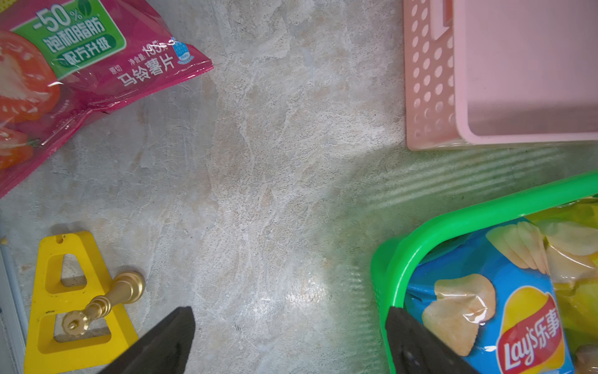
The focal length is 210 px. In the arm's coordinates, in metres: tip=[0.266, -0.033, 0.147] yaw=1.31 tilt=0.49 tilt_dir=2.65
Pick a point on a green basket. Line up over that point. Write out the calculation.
Green basket: at (399, 255)
Spot straight below the gripper: (277, 243)
Offset right in the image ≈ 0.082 m
Offset up in the image ≈ 0.010 m (as if seen from straight overhead; perspective puts the point's pixel below the landing spot)
Image right, in the arm's axes = (cos(yaw), sin(yaw)) = (cos(1.31), sin(1.31)) = (0.258, 0.966)
Image up, in the arm's axes = (-sin(yaw), cos(yaw)) = (-0.966, 0.258)
Move = offset right · image right + offset up · image up = 0.082 · (0.258, 0.966) + 0.010 · (-0.966, 0.258) = (0.011, 0.082) m
Target = tip + move = (0.266, -0.033) + (0.011, 0.082) = (0.277, 0.049) m
Length of the move = √(0.011² + 0.082²) = 0.083 m
Already lined up (within 0.02 m)? 0.083 ≥ 0.02, so no
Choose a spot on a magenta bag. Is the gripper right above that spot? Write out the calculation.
Magenta bag: at (88, 55)
Spot straight below the gripper: (277, 243)
Offset right in the image ≈ -0.140 m
Offset up in the image ≈ 0.147 m
Image right, in the arm's axes = (cos(yaw), sin(yaw)) = (cos(1.31), sin(1.31)) = (0.258, 0.966)
Image up, in the arm's axes = (-sin(yaw), cos(yaw)) = (-0.966, 0.258)
Move = offset right · image right + offset up · image up = -0.140 · (0.258, 0.966) + 0.147 · (-0.966, 0.258) = (-0.178, -0.097) m
Target = tip + move = (0.266, -0.033) + (-0.178, -0.097) = (0.088, -0.130) m
Length of the move = √((-0.178)² + (-0.097)²) = 0.203 m
Lined up (within 0.02 m)? 0.203 ≥ 0.02, so no
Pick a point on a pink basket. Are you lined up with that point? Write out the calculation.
Pink basket: at (501, 65)
Spot straight below the gripper: (277, 243)
Offset right in the image ≈ 0.266 m
Offset up in the image ≈ 0.191 m
Image right, in the arm's axes = (cos(yaw), sin(yaw)) = (cos(1.31), sin(1.31)) = (0.258, 0.966)
Image up, in the arm's axes = (-sin(yaw), cos(yaw)) = (-0.966, 0.258)
Move = offset right · image right + offset up · image up = 0.266 · (0.258, 0.966) + 0.191 · (-0.966, 0.258) = (-0.116, 0.306) m
Target = tip + move = (0.266, -0.033) + (-0.116, 0.306) = (0.150, 0.273) m
Length of the move = √((-0.116)² + 0.306²) = 0.327 m
Lined up (within 0.02 m)? 0.327 ≥ 0.02, so no
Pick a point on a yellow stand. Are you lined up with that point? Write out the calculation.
Yellow stand: at (50, 357)
Spot straight below the gripper: (277, 243)
Offset right in the image ≈ -0.216 m
Offset up in the image ≈ -0.093 m
Image right, in the arm's axes = (cos(yaw), sin(yaw)) = (cos(1.31), sin(1.31)) = (0.258, 0.966)
Image up, in the arm's axes = (-sin(yaw), cos(yaw)) = (-0.966, 0.258)
Move = offset right · image right + offset up · image up = -0.216 · (0.258, 0.966) + (-0.093) · (-0.966, 0.258) = (0.034, -0.233) m
Target = tip + move = (0.266, -0.033) + (0.034, -0.233) = (0.300, -0.266) m
Length of the move = √(0.034² + (-0.233)²) = 0.235 m
Lined up (within 0.02 m)? 0.235 ≥ 0.02, so no
